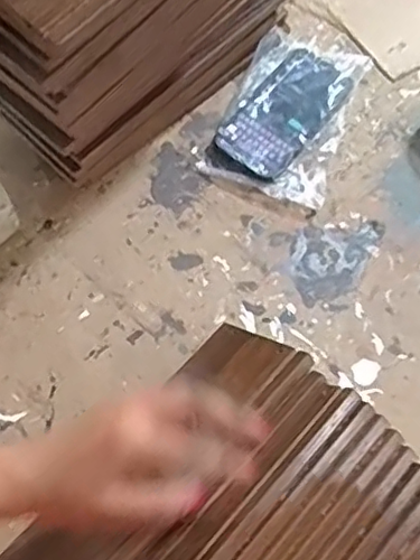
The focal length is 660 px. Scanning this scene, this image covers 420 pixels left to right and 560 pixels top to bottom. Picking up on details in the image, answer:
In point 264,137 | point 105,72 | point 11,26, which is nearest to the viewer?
point 11,26

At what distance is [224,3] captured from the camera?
26.99 inches

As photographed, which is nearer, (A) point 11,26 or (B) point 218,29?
(A) point 11,26

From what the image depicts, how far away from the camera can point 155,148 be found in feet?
2.406

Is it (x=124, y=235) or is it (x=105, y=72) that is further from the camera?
(x=124, y=235)

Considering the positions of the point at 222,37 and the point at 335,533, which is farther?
the point at 222,37

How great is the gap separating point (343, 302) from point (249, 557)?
0.292 metres

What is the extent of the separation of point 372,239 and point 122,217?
0.862 ft

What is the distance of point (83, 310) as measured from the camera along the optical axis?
646 mm

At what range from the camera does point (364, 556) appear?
1.496ft

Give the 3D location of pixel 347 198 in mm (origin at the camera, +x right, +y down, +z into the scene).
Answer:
(147, -85, 715)

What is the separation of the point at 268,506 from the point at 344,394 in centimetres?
10.6

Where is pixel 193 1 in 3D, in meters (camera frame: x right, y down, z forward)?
(-0.016, -0.258, 0.636)

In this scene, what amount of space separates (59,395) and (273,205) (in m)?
0.297

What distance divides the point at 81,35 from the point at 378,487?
414 millimetres

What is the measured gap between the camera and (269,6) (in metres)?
0.745

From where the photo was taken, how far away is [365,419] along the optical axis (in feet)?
1.648

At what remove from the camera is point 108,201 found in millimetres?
703

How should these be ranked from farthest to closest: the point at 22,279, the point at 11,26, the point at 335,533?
the point at 22,279, the point at 11,26, the point at 335,533

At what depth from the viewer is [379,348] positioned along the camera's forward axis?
25.24 inches

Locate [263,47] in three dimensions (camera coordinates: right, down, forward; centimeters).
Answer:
(6.1, -26.1, 76.8)

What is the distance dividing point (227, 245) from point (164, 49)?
7.82 inches

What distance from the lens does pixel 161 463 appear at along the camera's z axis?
0.404 metres
